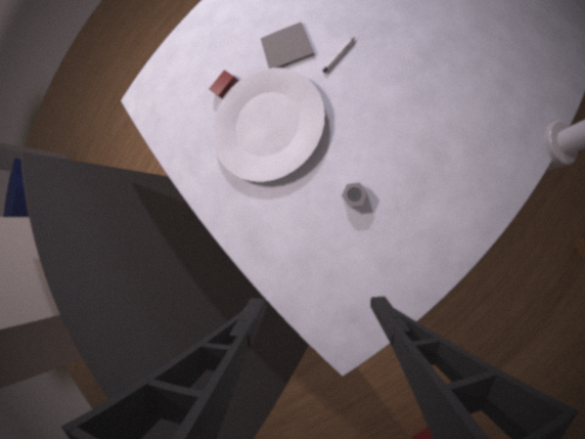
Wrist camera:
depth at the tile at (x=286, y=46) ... 46 cm
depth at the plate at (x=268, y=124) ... 48 cm
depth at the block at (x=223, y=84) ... 48 cm
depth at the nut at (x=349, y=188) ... 42 cm
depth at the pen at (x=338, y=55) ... 43 cm
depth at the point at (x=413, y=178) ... 40 cm
